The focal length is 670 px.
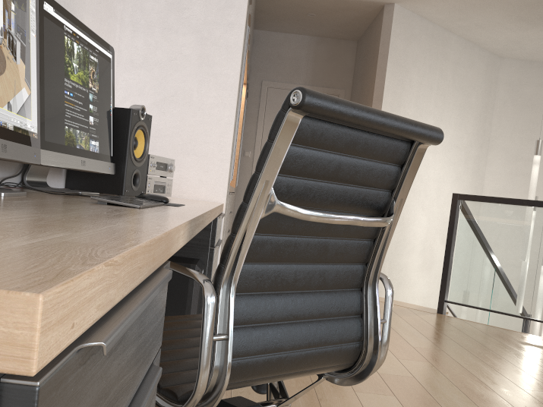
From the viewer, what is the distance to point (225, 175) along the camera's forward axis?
3334 millimetres

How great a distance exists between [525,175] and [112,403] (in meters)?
8.11

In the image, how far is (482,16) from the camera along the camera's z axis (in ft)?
21.3

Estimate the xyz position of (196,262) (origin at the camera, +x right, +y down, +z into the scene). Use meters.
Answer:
(-0.29, 0.23, 2.56)

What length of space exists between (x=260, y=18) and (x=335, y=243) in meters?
6.34

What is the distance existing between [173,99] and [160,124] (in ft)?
0.44

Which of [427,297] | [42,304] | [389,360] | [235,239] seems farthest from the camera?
[427,297]

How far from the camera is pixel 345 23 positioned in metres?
7.21

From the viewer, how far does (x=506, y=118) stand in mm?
8029

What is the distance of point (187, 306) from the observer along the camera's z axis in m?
2.48

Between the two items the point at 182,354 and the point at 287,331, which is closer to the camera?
the point at 287,331

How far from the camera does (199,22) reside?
332 cm

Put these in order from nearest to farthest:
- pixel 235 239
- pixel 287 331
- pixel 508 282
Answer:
pixel 235 239 < pixel 287 331 < pixel 508 282

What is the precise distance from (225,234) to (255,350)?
3074 millimetres

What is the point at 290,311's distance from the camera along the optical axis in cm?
133

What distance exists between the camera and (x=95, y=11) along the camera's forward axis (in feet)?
9.09

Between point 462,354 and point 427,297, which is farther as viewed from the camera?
point 427,297

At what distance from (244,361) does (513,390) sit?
2488 mm

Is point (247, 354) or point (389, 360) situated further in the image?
point (389, 360)

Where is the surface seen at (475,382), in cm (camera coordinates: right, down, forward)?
(102, 90, 338)

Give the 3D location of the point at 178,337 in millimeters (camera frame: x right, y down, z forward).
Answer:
(-214, 310, 1537)

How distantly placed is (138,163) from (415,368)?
1.86 meters

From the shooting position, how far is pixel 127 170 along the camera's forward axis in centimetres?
252
